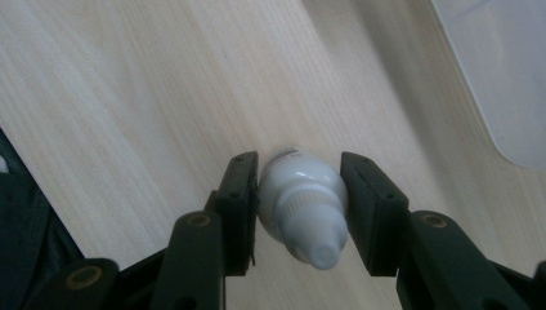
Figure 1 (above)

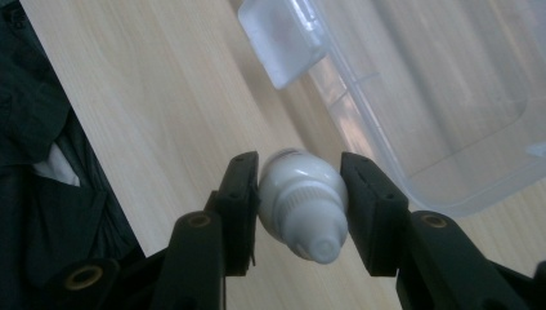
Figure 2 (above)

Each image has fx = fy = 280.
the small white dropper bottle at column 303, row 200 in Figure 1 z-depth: 0.078 metres
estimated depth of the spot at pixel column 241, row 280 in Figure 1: 0.152 metres
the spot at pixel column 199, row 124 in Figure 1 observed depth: 0.140 metres
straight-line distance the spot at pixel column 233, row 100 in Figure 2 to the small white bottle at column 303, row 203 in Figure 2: 0.205 metres
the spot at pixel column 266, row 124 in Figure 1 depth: 0.142 metres
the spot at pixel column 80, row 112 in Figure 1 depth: 0.136 metres
